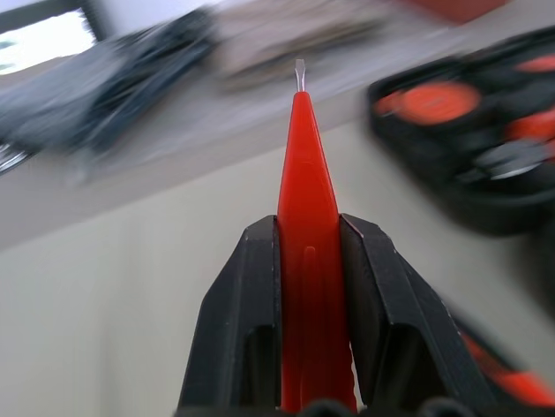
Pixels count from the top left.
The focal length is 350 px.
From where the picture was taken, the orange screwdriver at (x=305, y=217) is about 8.9 centimetres away.
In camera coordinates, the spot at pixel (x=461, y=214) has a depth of 17.3 centimetres.
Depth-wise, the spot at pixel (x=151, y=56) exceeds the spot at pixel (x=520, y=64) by 6.7 centimetres.
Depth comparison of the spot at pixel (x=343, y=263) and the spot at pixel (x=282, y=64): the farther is the spot at pixel (x=282, y=64).
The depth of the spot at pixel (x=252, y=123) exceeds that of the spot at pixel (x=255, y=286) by 22.7 centimetres.
